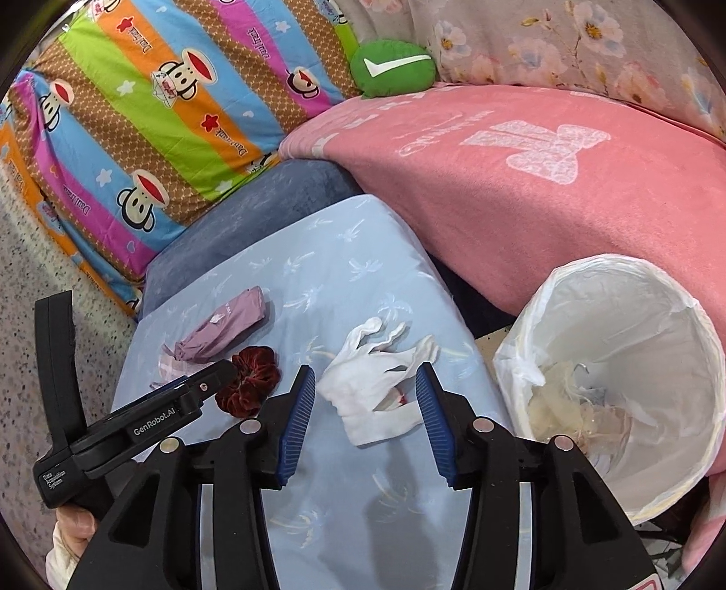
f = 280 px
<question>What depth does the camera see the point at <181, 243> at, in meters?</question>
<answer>About 0.794 m.</answer>
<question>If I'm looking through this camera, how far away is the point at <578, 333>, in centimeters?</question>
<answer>Its depth is about 27.6 cm.</answer>
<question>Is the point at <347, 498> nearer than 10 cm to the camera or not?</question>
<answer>No</answer>
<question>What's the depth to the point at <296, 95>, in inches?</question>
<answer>Around 32.4 in.</answer>
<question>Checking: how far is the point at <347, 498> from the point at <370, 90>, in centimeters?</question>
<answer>approx 128.4 cm</answer>
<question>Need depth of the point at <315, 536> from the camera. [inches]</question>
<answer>Looks like 6.5 in.</answer>
